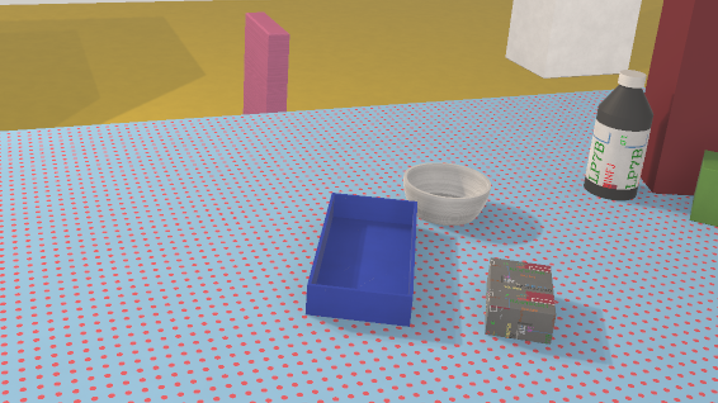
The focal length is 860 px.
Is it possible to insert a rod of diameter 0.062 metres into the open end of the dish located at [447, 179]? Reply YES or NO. YES
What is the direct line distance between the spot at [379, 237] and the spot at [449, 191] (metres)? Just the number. 0.147
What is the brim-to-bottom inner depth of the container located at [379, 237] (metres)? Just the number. 0.028
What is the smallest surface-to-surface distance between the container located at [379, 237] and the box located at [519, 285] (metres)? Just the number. 0.066
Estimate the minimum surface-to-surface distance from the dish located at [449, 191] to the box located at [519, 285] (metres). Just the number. 0.113
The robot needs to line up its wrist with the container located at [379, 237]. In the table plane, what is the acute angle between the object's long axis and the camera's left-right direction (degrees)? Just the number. 85
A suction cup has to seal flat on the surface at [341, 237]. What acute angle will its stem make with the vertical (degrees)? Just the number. 0
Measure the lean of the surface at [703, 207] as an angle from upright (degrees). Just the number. 0
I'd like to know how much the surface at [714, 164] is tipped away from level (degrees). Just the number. 1
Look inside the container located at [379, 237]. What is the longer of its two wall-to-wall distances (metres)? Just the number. 0.190
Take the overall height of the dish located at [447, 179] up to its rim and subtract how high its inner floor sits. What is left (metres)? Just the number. 0.034
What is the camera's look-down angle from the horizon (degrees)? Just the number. 26
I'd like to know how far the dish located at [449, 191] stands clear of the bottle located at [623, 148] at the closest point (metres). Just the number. 0.153
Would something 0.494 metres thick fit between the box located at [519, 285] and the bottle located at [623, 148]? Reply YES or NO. NO
